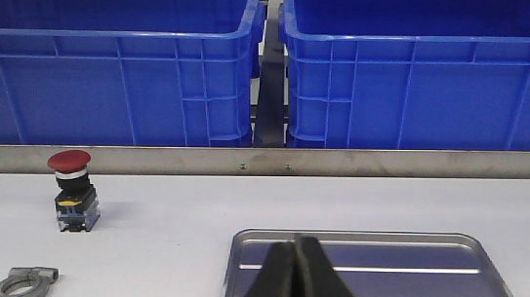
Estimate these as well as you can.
### How far must you still advance to be level with the tray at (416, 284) (millimetres)? Answer in JSON.
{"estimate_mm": 249}

### Relative to the claw's center line in the wrist camera, how far up or down is the block (millimetres)? Answer in JSON. Positive means up.
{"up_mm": -183}

### In the camera on the hand, the tray is how much up or down from the gripper center line (millimetres)? Answer in JSON. Use signs: + is up.
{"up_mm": -186}

### How far forward of the tool tip is the block, along the tool axis (millimetres)? Answer in JSON.
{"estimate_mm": 236}

### Relative to the TCP, is the block off to the right? Answer in JSON.
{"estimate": false}

### how much further does the gripper need to advance to be level with the button
I need it in millimetres. Answer in JSON.
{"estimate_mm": 326}

### Sideways distance, fingertips to the tray (millimetres)? Answer in JSON. Use signs: + is left.
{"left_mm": -107}

